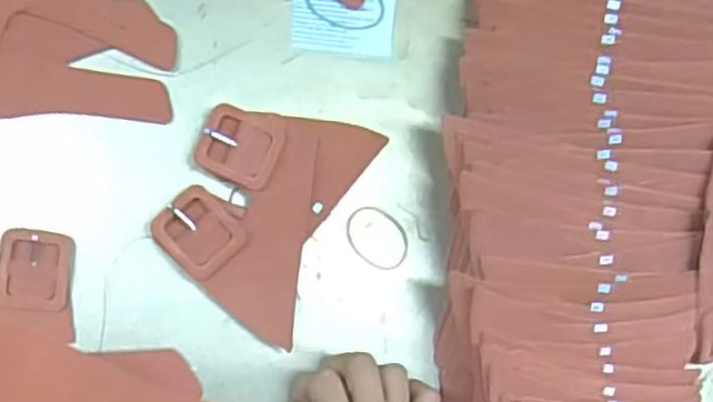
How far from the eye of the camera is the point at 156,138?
0.527 meters

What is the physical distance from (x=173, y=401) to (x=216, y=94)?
238 millimetres

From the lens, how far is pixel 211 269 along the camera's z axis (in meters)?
0.505

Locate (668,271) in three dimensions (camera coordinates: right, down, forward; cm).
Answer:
(20.0, 4.7, 54.3)

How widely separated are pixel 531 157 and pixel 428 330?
0.447 feet

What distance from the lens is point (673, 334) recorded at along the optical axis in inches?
21.90

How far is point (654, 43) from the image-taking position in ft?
1.777

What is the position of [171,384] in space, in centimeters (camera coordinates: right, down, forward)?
(-9.1, 9.1, 37.5)

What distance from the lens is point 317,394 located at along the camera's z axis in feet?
1.600

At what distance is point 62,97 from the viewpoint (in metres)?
0.515

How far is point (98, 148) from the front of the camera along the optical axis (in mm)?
519

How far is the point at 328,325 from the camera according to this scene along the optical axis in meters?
0.539

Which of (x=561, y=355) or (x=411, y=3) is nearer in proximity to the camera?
(x=561, y=355)

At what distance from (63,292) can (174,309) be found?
0.074 m

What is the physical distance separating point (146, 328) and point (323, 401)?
129 mm

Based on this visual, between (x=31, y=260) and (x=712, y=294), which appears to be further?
(x=712, y=294)

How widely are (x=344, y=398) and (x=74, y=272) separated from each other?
0.644 ft

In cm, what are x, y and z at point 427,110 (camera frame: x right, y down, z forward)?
(4.7, -6.2, 56.7)

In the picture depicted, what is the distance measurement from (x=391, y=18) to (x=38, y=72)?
244 millimetres

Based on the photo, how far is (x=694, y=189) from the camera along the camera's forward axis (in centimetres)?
54.5
